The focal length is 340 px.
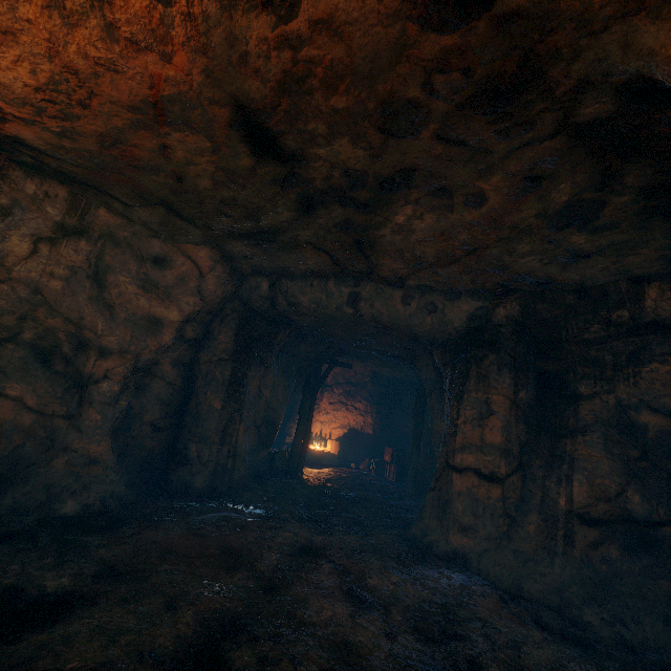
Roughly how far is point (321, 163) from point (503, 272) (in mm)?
3811

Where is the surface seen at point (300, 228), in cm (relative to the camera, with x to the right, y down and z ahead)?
(-60, -184, 573)

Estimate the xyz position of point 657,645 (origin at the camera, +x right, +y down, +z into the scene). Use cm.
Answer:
(443, 426, 461)

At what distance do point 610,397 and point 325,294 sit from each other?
6.02 m

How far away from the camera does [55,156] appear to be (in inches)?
156

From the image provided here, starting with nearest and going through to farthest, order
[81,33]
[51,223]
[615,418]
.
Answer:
[81,33] → [51,223] → [615,418]

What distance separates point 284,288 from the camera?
26.5 ft

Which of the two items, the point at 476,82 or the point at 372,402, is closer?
the point at 476,82

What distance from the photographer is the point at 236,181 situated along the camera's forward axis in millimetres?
4094

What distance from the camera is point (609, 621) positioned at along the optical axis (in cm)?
480

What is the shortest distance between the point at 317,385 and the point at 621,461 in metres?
8.65

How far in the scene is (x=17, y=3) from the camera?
7.77ft

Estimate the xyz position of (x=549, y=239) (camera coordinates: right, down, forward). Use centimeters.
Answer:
(307, -137, 480)

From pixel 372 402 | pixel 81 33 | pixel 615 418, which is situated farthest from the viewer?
pixel 372 402

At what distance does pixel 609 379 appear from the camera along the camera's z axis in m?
6.30

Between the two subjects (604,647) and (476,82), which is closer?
(476,82)

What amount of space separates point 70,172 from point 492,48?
4.93 meters

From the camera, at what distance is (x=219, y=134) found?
3.34 metres

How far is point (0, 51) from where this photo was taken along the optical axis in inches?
104

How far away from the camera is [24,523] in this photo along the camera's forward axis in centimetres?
467

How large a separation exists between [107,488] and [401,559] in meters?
5.21

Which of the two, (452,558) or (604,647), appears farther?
(452,558)

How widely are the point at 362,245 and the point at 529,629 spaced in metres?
6.05
